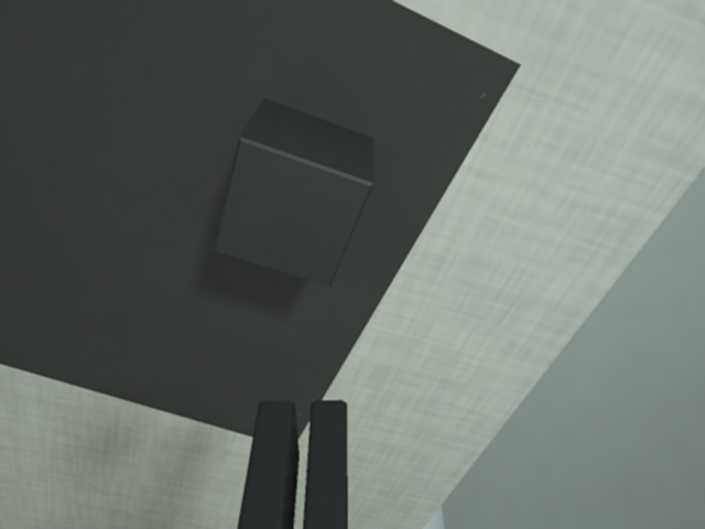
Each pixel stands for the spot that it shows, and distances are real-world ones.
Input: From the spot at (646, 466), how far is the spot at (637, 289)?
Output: 0.688 m
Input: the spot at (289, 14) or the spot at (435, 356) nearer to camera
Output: the spot at (289, 14)
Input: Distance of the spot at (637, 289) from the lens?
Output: 1.101 m
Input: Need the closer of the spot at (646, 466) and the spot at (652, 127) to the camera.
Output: the spot at (652, 127)
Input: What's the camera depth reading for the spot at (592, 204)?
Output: 0.246 m
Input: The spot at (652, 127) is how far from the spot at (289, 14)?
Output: 0.168 m
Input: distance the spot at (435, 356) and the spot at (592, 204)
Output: 0.126 m
